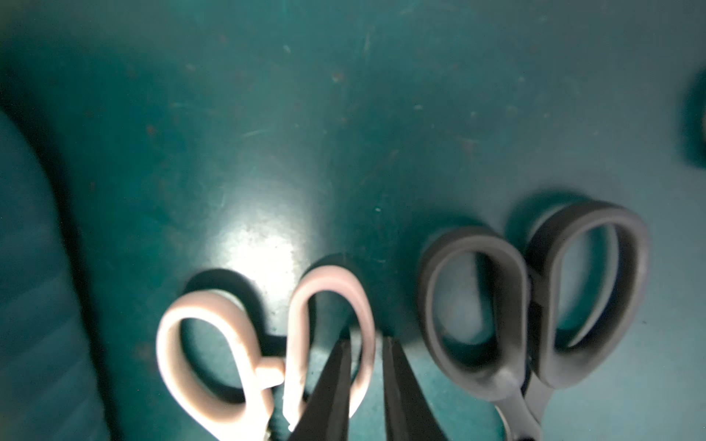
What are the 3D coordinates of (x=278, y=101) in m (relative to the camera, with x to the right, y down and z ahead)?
(-0.021, -0.031, 0.070)

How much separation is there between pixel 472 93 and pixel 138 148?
98mm

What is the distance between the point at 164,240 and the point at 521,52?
0.119 m

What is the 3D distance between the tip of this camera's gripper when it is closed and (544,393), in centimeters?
7.6

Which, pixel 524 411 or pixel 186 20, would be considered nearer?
pixel 186 20

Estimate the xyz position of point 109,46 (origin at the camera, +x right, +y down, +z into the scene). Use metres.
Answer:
(-0.065, -0.042, 0.065)

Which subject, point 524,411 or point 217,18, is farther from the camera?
point 524,411

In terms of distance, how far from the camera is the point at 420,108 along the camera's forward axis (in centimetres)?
7.0

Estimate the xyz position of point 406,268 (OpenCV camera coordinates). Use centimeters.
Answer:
(1.8, 1.6, 8.5)

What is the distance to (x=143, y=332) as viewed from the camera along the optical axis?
9.2 centimetres

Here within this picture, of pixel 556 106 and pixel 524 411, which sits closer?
pixel 556 106

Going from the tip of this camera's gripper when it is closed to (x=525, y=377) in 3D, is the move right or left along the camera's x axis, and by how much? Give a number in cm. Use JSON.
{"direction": "right", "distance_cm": 6.6}

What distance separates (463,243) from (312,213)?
4.7 centimetres

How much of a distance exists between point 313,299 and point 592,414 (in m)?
0.130

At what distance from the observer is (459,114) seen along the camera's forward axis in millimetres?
71

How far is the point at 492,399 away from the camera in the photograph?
0.088m

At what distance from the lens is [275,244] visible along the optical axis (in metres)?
0.082

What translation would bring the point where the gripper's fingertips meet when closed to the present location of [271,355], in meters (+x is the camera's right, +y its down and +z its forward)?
(-0.032, -0.001, 0.000)

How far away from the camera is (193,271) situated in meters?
0.085

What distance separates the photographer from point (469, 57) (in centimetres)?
6.7

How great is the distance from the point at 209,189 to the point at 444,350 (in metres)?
0.092

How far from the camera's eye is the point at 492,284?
0.088 m

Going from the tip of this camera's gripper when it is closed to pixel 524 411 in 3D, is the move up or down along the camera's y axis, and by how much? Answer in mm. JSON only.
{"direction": "down", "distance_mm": 21}

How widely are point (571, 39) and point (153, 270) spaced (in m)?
0.142

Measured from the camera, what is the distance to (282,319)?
91 mm
